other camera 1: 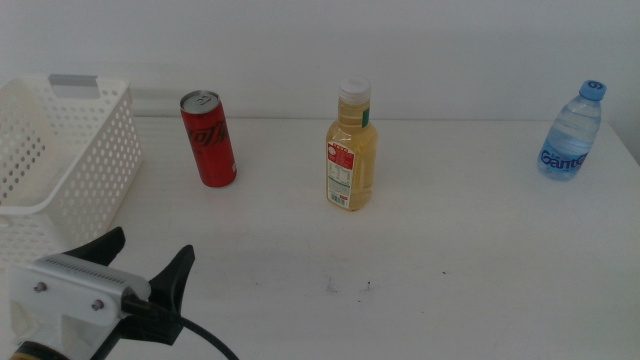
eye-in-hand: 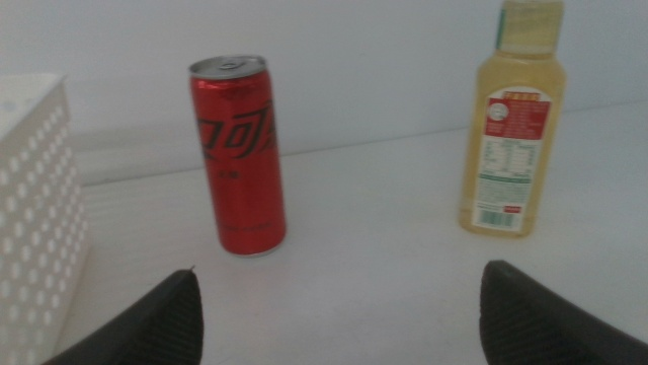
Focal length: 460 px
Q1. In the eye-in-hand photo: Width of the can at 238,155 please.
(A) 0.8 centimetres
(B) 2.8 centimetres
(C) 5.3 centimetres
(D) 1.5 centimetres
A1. (C) 5.3 centimetres

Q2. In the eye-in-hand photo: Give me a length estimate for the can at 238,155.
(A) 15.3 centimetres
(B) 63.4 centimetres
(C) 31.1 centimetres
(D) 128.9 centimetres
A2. (A) 15.3 centimetres

